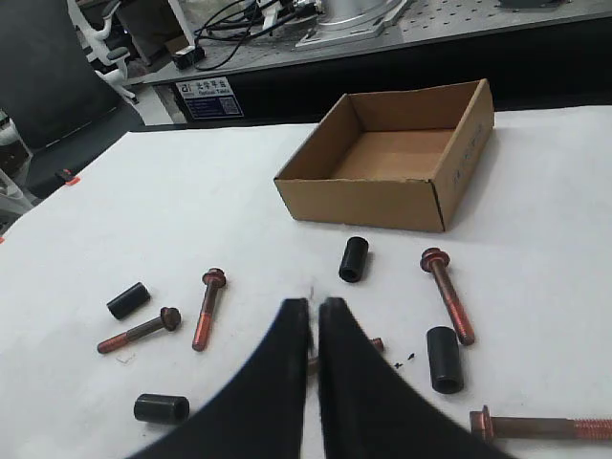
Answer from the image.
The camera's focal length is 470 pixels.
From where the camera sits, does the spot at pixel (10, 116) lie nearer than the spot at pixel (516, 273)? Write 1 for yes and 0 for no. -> 0
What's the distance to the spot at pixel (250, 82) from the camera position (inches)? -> approximately 27.4 inches
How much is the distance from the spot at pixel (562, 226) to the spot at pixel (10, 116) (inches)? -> approximately 74.5 inches
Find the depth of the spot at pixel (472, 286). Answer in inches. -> approximately 12.4 inches
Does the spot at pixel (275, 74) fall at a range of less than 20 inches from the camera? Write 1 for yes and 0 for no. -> 0
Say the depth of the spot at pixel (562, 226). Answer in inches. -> approximately 13.0 inches
